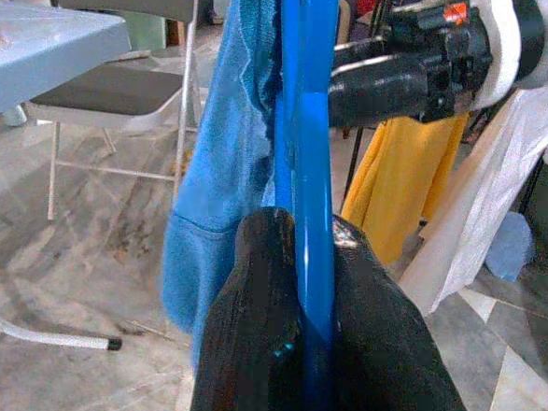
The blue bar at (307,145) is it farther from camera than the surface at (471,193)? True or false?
False.
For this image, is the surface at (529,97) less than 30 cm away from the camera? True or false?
False.
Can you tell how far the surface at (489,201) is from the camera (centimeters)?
Somewhere near 75.3 cm.
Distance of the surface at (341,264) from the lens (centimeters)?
Depth: 6.9 cm.
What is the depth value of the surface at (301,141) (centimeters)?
Roughly 6.9 cm from the viewpoint.
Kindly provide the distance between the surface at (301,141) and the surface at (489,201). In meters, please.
About 0.803 m.
